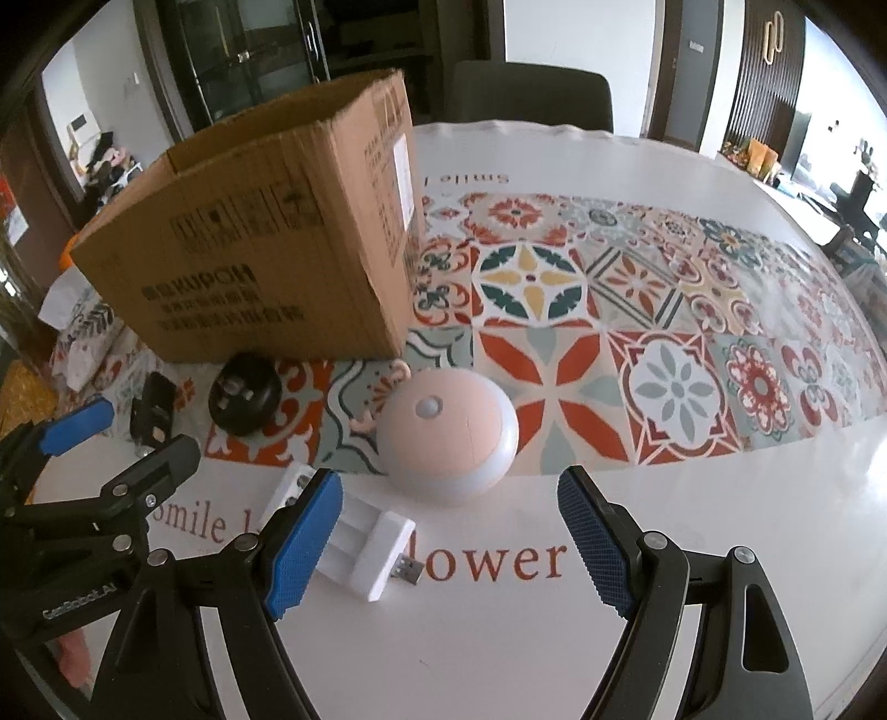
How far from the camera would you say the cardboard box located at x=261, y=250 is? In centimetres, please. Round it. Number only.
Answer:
13
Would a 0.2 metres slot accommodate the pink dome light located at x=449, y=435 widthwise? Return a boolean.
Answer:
True
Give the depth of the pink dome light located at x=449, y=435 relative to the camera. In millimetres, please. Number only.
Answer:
153
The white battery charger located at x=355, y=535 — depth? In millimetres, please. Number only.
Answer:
155
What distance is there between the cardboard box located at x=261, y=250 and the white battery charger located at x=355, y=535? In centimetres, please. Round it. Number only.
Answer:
15
